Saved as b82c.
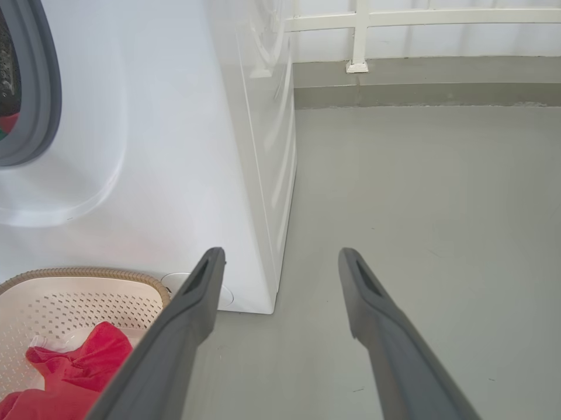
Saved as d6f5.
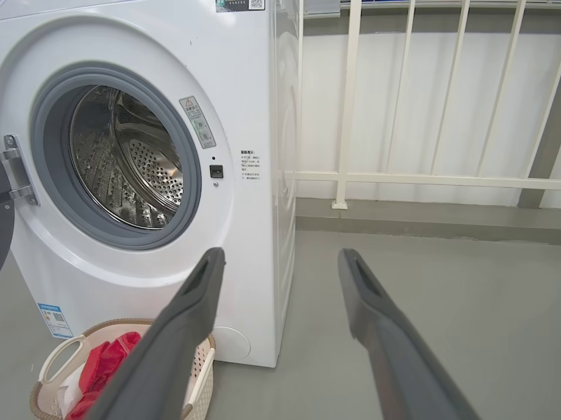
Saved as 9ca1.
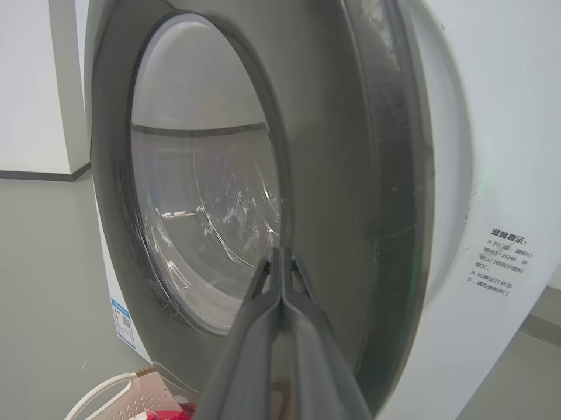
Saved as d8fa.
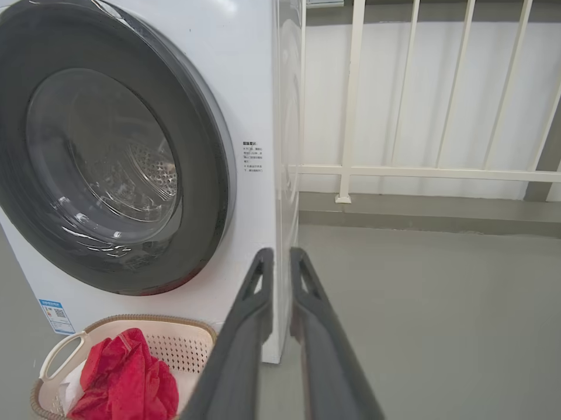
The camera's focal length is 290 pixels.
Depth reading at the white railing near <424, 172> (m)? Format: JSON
{"estimate_m": 1.182}
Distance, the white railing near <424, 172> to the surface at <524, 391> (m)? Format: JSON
{"estimate_m": 0.824}
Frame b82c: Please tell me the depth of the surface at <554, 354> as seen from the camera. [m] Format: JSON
{"estimate_m": 0.366}
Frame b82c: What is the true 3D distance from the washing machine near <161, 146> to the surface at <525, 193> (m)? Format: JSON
{"estimate_m": 0.672}
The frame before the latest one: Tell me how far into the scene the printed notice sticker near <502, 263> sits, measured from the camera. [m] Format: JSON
{"estimate_m": 0.198}
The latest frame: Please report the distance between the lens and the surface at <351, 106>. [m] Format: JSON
{"estimate_m": 1.111}
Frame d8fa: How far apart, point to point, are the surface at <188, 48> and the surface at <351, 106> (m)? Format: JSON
{"estimate_m": 0.851}
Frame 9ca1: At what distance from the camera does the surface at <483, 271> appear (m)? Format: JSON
{"estimate_m": 0.208}
